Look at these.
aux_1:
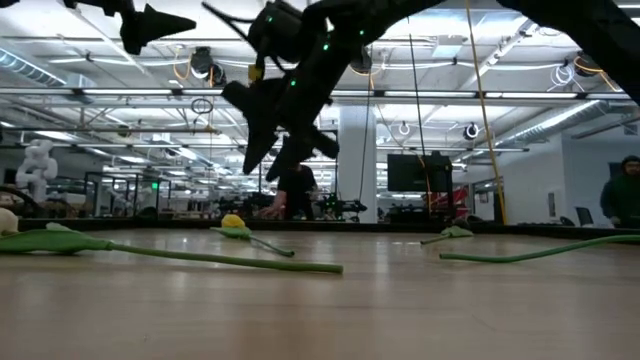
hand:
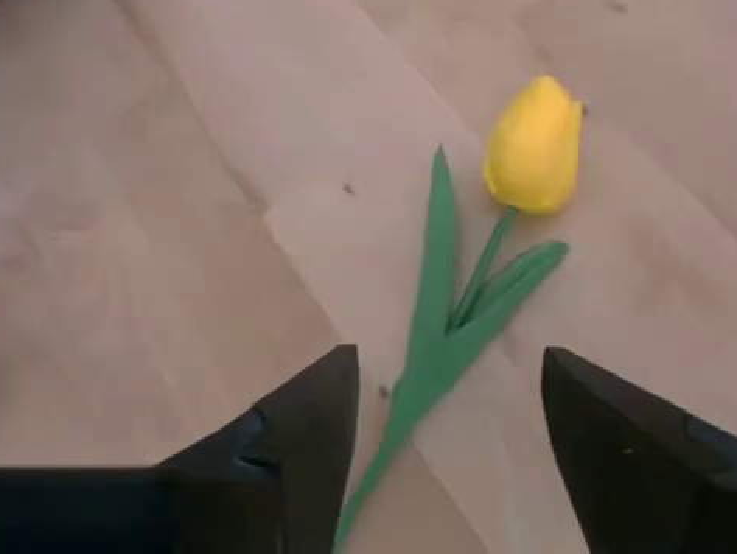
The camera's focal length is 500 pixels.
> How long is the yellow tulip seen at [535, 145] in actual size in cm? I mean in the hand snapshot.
4.8cm
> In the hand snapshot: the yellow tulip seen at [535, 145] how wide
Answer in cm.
3.2cm
